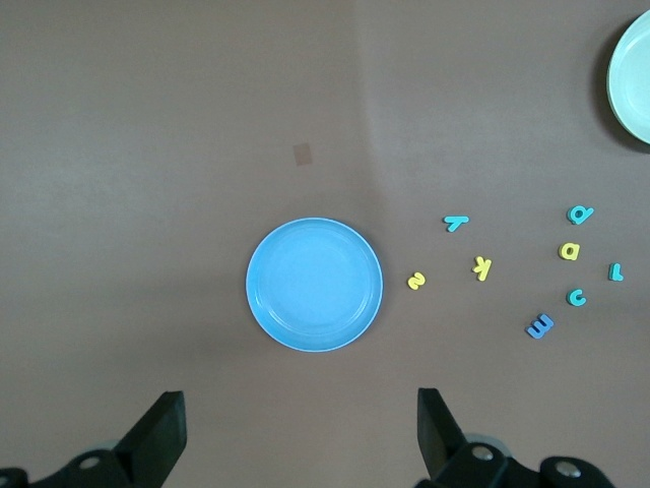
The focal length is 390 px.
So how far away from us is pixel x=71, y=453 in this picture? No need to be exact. Roughly 63 cm from the viewpoint.
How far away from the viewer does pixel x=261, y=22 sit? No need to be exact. The camera is 55 cm from pixel x=261, y=22.
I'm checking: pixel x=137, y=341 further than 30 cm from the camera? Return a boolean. True
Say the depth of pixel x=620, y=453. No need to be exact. Maybe 62 cm.
